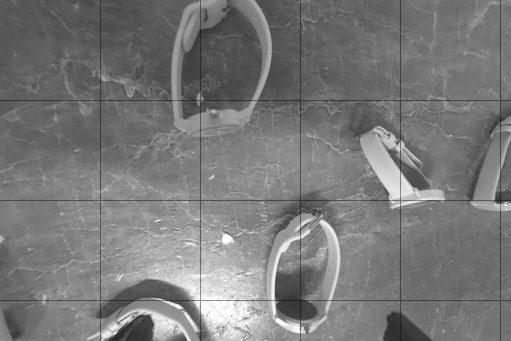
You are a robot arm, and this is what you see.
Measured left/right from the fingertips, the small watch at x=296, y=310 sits 0.021 m right.
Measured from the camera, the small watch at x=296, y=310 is 0.172 m away.
